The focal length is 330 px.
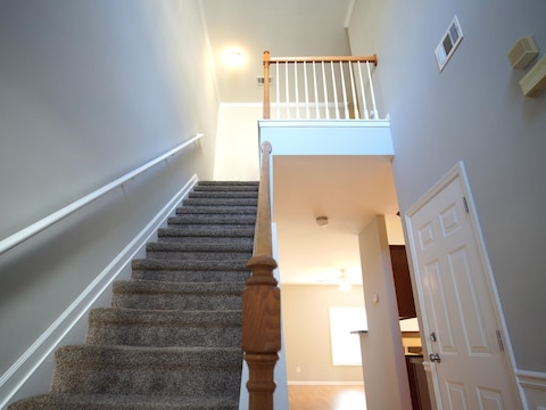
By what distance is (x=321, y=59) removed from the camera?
11.4ft

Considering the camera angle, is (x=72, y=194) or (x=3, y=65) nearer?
(x=3, y=65)

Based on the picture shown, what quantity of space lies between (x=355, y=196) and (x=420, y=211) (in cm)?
117

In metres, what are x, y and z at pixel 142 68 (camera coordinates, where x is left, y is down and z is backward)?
(1.01, -1.05, -2.50)

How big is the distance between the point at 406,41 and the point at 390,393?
11.2 ft

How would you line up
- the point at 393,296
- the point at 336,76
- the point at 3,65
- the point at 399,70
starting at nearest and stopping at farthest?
1. the point at 3,65
2. the point at 399,70
3. the point at 393,296
4. the point at 336,76

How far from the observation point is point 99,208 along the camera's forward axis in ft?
6.06

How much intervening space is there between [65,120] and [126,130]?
0.68 meters

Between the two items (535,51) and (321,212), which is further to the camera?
(321,212)

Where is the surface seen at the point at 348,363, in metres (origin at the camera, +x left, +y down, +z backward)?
(-1.83, 3.86, -8.09)

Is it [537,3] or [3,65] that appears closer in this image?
[3,65]

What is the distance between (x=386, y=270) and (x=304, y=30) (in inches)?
140

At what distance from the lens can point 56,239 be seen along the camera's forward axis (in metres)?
1.47

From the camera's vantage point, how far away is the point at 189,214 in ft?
10.5

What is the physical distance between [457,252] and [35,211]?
2.19 m

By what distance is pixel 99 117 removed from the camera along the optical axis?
185cm

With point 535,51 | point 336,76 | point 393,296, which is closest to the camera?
point 535,51

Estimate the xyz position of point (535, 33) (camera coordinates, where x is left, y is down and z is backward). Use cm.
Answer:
(-108, -71, -140)

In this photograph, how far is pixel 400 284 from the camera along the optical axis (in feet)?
13.1

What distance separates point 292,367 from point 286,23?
284 inches

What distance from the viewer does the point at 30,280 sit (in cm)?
131

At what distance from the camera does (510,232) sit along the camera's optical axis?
5.17 feet

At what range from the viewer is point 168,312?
1735 mm
